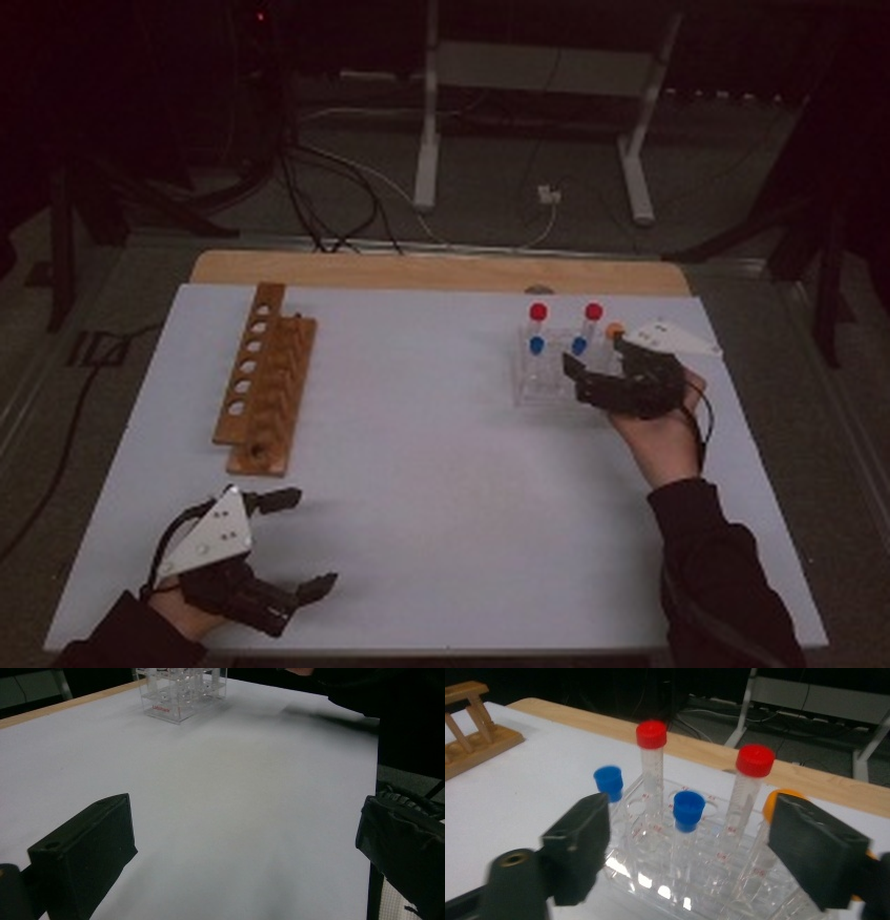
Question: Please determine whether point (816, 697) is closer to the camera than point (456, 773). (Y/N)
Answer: N

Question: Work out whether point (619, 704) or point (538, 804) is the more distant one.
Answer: Point (619, 704)

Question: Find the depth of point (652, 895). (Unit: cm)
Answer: Roughly 19.8 cm

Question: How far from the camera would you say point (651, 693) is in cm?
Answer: Roughly 147.1 cm

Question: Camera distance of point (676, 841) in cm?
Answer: Roughly 15.1 cm

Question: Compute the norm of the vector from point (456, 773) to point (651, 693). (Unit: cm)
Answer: Roughly 132.5 cm

